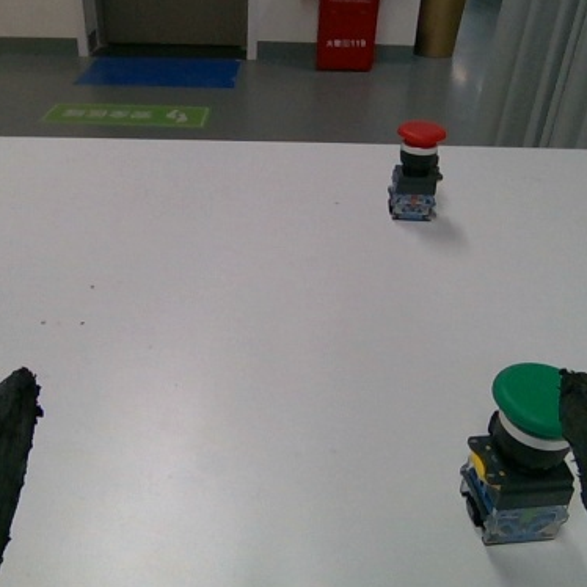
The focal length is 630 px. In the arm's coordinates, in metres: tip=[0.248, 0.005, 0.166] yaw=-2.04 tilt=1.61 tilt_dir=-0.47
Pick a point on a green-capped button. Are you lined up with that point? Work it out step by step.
Green-capped button: at (525, 451)
Where the gripper would land if lowered vertically: below the picture
Error right in the picture ≈ 0.098 m
Error up in the picture ≈ 0.097 m
Picture right, in the arm's axes = (cos(yaw), sin(yaw)) = (cos(-2.04), sin(-2.04)) = (-0.452, -0.892)
Picture up, in the arm's axes = (-sin(yaw), cos(yaw)) = (0.892, -0.452)
Move = error right × picture right + error up × picture up = 0.098 × (-0.452, -0.892) + 0.097 × (0.892, -0.452) = (0.042, -0.131) m
Target = tip + move = (0.248, 0.005) + (0.042, -0.131) = (0.290, -0.126) m
Length of the move = √(0.042² + (-0.131)²) = 0.138 m
Lined up (within 0.02 m)? 0.138 ≥ 0.02, so no
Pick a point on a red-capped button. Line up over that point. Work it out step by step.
Red-capped button: at (416, 173)
Where the gripper would land if lowered vertically: below the picture
Error right in the picture ≈ 0.129 m
Error up in the picture ≈ 0.389 m
Picture right, in the arm's axes = (cos(yaw), sin(yaw)) = (cos(-2.04), sin(-2.04)) = (-0.452, -0.892)
Picture up, in the arm's axes = (-sin(yaw), cos(yaw)) = (0.892, -0.452)
Move = error right × picture right + error up × picture up = 0.129 × (-0.452, -0.892) + 0.389 × (0.892, -0.452) = (0.289, -0.291) m
Target = tip + move = (0.248, 0.005) + (0.289, -0.291) = (0.537, -0.286) m
Length of the move = √(0.289² + (-0.291)²) = 0.410 m
Lined up before moving (within 0.02 m)? 0.410 ≥ 0.02, so no
